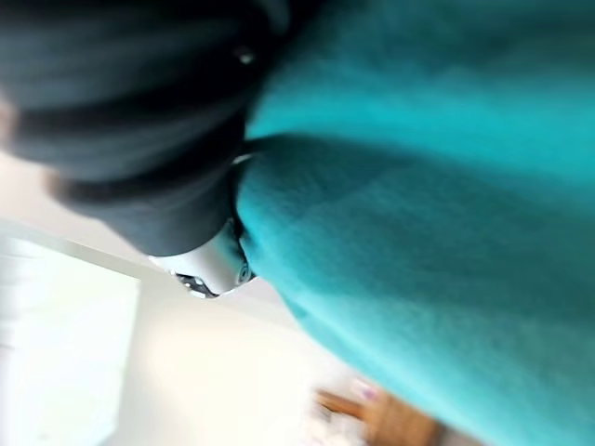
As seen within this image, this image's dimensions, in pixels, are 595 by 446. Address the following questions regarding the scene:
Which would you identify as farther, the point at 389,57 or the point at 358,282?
the point at 358,282

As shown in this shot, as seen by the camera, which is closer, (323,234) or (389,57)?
(389,57)

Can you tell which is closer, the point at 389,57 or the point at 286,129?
the point at 389,57

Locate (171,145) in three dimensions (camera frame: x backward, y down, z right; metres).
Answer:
(-0.066, -0.021, -0.028)

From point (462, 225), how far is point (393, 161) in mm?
20

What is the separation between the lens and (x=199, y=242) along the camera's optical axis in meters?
0.096

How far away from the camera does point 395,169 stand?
6.4 cm

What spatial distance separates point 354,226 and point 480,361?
42mm

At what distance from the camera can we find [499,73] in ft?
0.150

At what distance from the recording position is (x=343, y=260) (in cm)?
7.6

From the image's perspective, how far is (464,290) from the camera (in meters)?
0.062

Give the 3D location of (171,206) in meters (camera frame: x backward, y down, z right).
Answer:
(-0.079, -0.008, -0.033)

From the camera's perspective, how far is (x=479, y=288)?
0.198ft

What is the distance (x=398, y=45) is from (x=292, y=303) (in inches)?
3.20

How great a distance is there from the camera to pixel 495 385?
6.3 centimetres

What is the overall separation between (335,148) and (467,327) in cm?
5.2

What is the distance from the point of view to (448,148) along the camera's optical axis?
0.183 feet

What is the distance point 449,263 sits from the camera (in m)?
0.063

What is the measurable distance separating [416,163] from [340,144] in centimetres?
1.8

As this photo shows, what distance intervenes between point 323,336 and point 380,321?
36 millimetres

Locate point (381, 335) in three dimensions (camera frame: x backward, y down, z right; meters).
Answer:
(-0.080, 0.029, 0.026)
